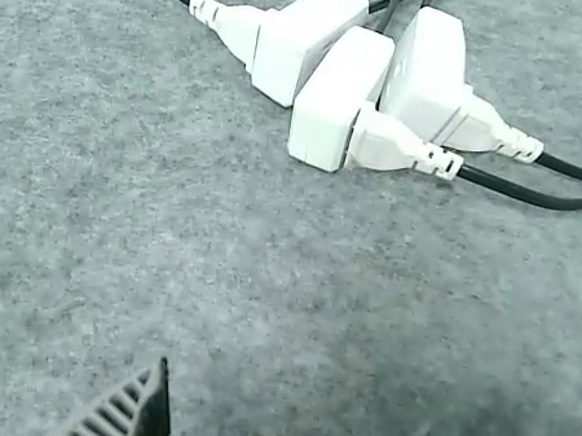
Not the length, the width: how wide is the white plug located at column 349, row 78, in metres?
Roughly 0.016 m.
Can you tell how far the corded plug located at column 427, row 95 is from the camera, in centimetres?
Roughly 16.5 cm.
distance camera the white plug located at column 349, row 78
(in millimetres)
Roughly 166 mm.
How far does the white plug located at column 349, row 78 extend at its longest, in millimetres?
Roughly 44 mm.
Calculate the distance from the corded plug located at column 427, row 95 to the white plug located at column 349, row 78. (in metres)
Roughly 0.022 m.
